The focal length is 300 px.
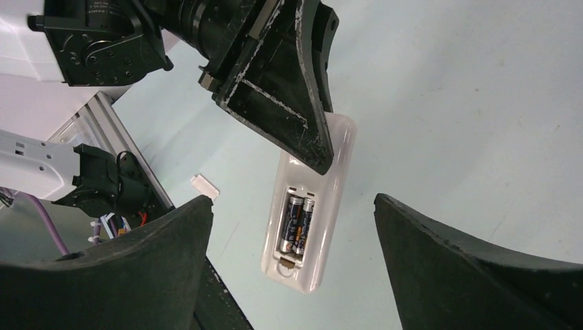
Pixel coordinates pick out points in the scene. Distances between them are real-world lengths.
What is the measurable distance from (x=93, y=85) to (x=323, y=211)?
0.21 meters

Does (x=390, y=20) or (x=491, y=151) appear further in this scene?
(x=390, y=20)

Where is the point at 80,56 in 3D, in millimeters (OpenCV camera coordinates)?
(-161, -83, 221)

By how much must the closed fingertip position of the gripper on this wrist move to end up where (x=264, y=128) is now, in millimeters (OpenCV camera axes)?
(-19, -42, 46)

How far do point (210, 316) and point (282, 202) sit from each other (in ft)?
0.99

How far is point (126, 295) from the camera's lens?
73mm

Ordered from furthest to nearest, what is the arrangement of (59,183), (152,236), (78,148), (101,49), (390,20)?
(390,20)
(78,148)
(59,183)
(101,49)
(152,236)

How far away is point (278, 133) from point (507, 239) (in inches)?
12.62

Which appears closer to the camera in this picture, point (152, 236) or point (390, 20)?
point (152, 236)

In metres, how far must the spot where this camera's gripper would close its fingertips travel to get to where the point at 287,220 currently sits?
0.07

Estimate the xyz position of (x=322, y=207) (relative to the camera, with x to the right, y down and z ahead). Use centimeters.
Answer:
(1.9, 2.9, 20.4)

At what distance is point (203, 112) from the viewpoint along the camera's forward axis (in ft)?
1.82

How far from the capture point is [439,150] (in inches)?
15.78

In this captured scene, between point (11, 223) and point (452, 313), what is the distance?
82.9 cm

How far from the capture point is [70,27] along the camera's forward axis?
20.4 centimetres

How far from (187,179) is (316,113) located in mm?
390

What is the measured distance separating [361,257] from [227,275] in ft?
0.65

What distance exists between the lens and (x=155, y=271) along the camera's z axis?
0.09 meters

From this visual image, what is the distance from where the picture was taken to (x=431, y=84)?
0.43 metres

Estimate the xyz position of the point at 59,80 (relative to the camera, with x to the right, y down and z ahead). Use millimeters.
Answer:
(-185, -68, 231)

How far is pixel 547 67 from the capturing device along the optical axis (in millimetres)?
393

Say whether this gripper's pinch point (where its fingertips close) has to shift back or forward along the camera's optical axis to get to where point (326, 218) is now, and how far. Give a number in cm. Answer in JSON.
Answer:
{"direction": "forward", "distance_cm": 5.8}

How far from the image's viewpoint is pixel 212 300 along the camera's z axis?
0.43 meters

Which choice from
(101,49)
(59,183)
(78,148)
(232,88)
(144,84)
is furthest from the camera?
(144,84)

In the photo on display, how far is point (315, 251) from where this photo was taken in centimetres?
21.4

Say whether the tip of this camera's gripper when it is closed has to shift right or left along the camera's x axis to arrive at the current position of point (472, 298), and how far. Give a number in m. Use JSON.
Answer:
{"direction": "right", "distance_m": 0.042}

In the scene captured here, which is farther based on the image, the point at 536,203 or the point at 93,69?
the point at 536,203
